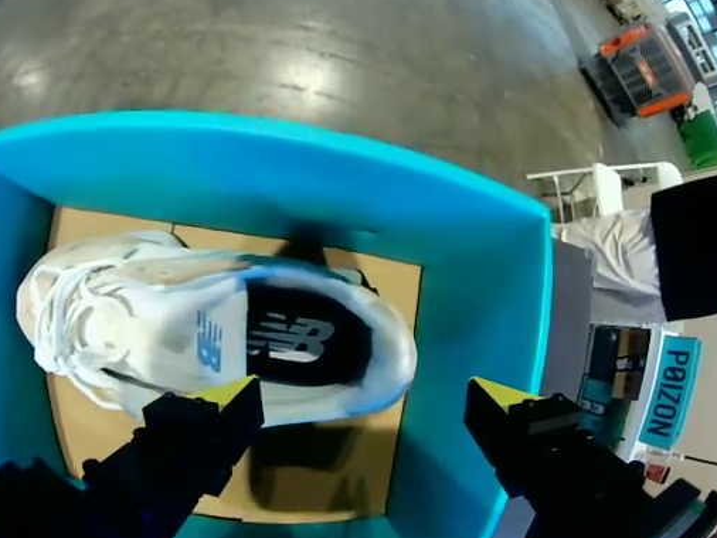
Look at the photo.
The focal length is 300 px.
**Question:** What distance is the shoe at (211, 329) from the camera at (centimetres)?
**Answer:** 12.2 centimeters

**Question:** Depth of the spot at (611, 364) from the viewer (centimetres)?
**Answer:** 82.1 centimeters

**Question:** Measure how far the spot at (235, 153) and the spot at (390, 262) are from each other. In centimetres, please.
**Answer:** 16.7 centimeters

**Question:** At what distance from the camera does the spot at (390, 262) appear (centimetres)?
**Answer:** 24.8 centimeters

**Question:** Next: depth of the spot at (322, 397) minus depth of the spot at (255, 167). In centimetres, please.
**Answer:** 3.1 centimeters

**Question:** What distance separates the spot at (235, 153) from the camera (centimetres)?
**Answer:** 10.5 centimeters

